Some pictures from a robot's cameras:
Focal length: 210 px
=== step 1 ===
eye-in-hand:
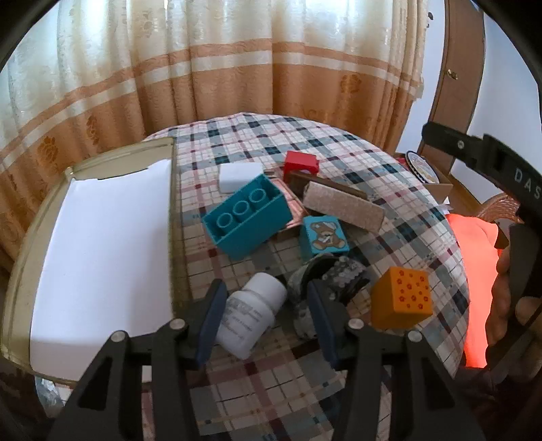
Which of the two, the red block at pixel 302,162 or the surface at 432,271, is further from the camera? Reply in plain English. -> The red block at pixel 302,162 is further away.
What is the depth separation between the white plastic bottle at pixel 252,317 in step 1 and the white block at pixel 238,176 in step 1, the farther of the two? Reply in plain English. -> It's 0.132 metres deeper.
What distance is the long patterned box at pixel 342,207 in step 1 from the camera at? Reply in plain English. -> Depth: 0.179 metres.
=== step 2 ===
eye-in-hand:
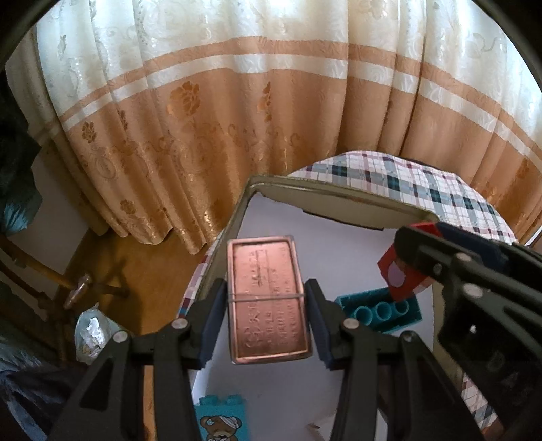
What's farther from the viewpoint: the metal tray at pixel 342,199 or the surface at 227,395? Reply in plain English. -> The metal tray at pixel 342,199, I'd say.
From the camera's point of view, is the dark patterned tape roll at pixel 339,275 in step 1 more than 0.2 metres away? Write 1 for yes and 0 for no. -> 0
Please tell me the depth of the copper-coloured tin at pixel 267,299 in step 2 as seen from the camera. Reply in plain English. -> It's roughly 0.106 metres from the lens.
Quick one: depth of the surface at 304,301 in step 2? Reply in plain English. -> 0.106 metres or so.
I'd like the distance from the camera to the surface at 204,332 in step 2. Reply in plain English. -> About 0.074 metres.
